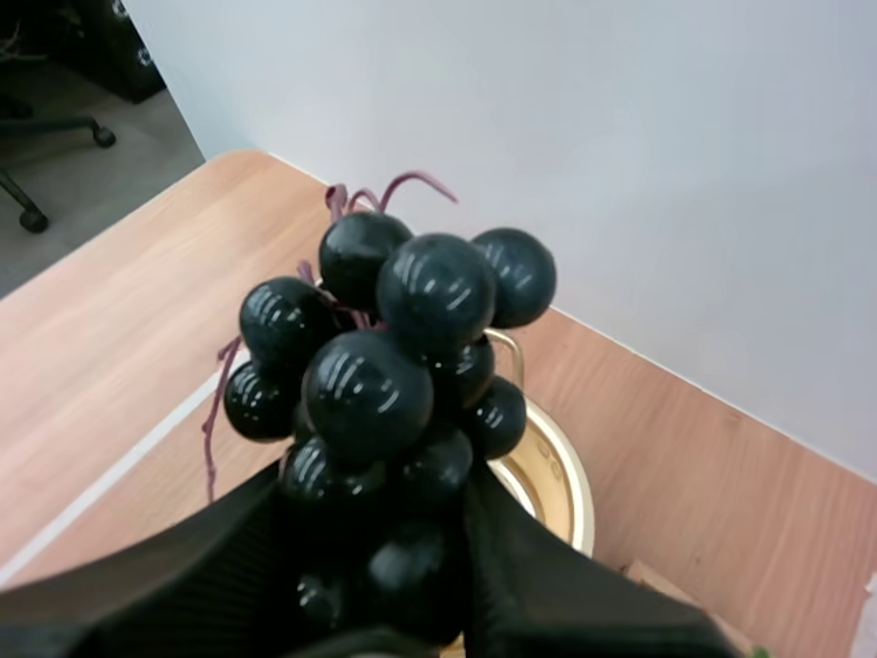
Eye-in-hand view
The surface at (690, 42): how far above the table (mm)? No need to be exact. 236 millimetres.
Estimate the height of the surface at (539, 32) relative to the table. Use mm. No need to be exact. 219 millimetres.
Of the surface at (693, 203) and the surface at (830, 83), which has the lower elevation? The surface at (693, 203).
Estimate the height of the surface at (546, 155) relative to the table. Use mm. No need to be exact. 144 millimetres.
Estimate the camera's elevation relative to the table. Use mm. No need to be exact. 368 millimetres.
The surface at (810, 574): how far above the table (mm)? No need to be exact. 0 millimetres.
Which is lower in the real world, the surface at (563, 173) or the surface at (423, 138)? The surface at (423, 138).
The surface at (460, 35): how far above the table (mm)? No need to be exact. 202 millimetres.
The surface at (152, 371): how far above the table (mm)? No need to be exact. 0 millimetres.
